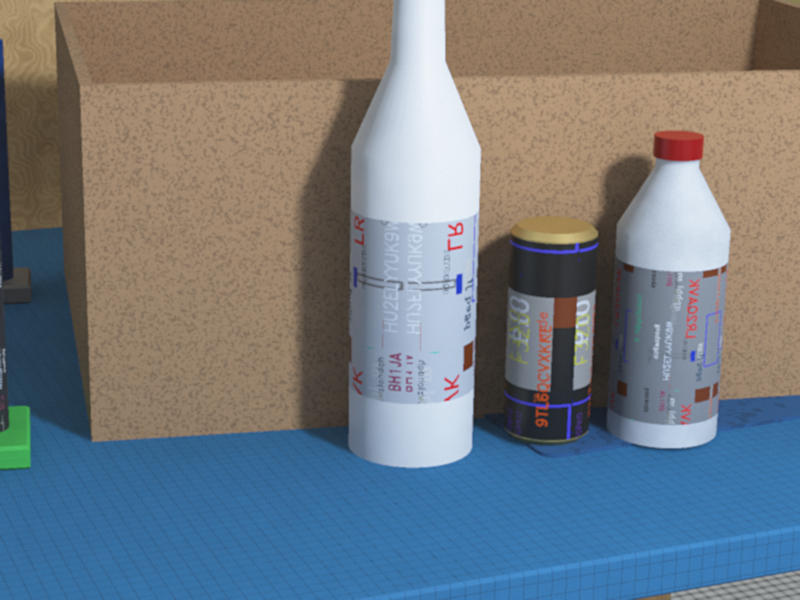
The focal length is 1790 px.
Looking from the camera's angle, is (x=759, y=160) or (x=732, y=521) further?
(x=759, y=160)

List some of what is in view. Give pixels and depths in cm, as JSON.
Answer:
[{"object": "bottle", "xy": [669, 303], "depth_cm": 107.5}]

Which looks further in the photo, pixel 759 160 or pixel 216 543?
pixel 759 160

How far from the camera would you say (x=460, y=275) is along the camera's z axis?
1.048m

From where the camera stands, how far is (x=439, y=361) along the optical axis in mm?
1055

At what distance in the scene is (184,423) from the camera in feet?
3.647

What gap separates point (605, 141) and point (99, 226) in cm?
31.7

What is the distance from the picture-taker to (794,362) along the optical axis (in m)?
1.193

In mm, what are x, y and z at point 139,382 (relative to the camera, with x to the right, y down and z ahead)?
(-159, 50, 1098)

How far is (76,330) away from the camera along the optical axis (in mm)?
1268

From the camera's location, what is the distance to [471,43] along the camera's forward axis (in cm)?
149.0

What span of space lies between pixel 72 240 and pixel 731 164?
0.461 meters

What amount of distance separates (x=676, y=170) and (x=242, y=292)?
0.273 m

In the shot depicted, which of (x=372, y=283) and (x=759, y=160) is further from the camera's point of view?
(x=759, y=160)

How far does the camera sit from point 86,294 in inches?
42.63

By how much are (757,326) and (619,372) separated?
12.7cm

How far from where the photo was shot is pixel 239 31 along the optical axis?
1.445 meters

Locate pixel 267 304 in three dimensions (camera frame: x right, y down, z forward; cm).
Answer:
(-8.1, 0.3, 110.2)
